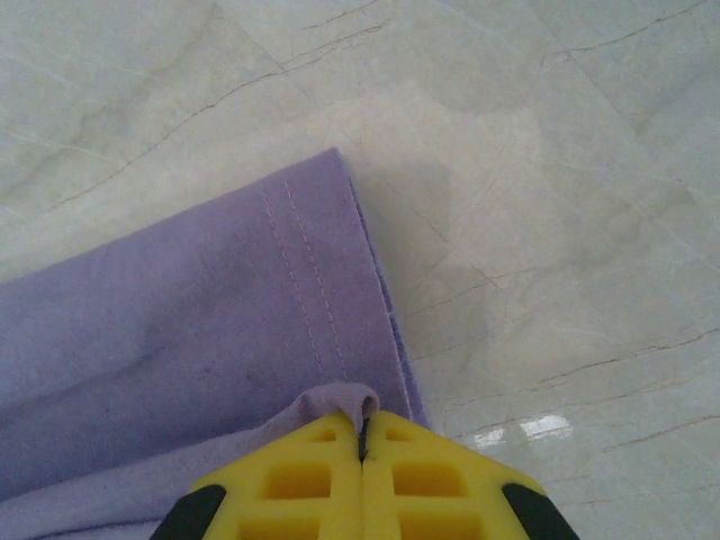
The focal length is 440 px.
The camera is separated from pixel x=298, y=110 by 12 centimetres.
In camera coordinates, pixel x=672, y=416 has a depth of 13 centimetres.
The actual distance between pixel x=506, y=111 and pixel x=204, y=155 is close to 9 centimetres.
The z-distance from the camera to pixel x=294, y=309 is 12 centimetres.
